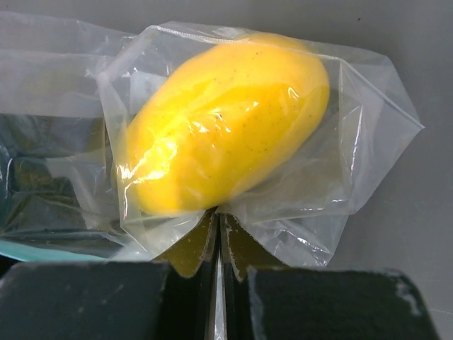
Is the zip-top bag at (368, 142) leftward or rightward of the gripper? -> My answer: right.
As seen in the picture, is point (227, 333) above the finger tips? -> No.
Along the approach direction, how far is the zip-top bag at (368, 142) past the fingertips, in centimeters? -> Estimated 0.9 cm.
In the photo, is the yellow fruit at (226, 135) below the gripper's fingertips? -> No.
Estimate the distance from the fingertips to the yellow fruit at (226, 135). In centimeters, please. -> The fingertips are 5.8 cm from the yellow fruit at (226, 135).
